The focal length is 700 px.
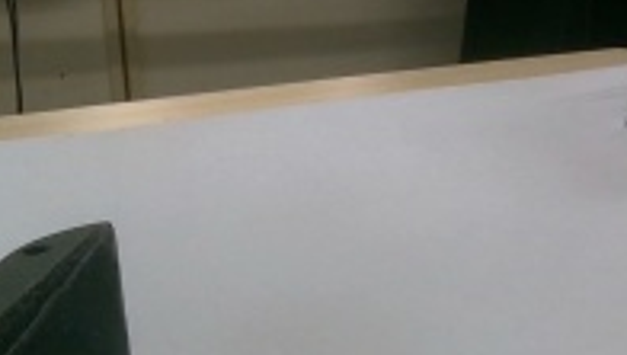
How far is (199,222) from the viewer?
0.336 metres

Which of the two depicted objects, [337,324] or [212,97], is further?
[212,97]

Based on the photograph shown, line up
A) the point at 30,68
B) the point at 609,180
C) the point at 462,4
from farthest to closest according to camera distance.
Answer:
the point at 462,4
the point at 30,68
the point at 609,180

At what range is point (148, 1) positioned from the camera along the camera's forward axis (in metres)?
1.525

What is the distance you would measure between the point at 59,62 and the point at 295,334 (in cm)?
135.0

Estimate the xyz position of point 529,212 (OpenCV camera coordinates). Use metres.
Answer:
(0.113, 0.019, 0.356)

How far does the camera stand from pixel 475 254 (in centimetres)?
31.8

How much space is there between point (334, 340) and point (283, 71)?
4.992ft

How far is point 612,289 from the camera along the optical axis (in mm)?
295

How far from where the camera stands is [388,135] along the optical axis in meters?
0.435

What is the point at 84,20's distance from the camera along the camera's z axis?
146.9 centimetres

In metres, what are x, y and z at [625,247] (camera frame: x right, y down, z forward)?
(0.152, 0.034, 0.326)

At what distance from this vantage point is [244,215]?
341 mm

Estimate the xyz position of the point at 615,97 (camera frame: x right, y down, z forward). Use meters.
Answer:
(0.233, -0.062, 0.520)

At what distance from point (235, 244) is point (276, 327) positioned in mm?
63

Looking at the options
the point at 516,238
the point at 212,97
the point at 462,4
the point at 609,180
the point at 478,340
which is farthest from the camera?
the point at 462,4

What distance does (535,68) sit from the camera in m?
0.652

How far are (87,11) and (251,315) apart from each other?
52.16 inches

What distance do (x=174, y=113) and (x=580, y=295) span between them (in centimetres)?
33.2

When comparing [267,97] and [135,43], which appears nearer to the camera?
[267,97]

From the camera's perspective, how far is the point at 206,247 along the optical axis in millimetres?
315

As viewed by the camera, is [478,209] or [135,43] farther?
[135,43]

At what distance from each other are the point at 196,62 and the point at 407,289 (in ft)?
4.626
